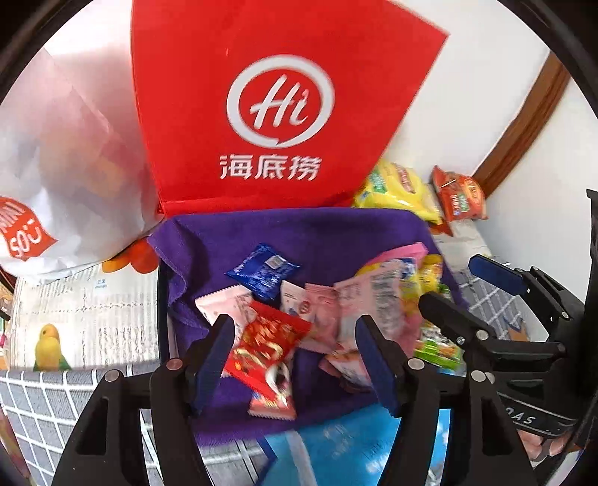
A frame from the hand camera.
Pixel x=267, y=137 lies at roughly 6.8 in from the camera.
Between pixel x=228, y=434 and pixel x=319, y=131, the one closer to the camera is pixel x=228, y=434.
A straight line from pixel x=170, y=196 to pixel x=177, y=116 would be 3.5 in long.
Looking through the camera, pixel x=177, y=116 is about 5.2 in away.
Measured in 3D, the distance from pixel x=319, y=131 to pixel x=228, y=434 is 9.9 in.
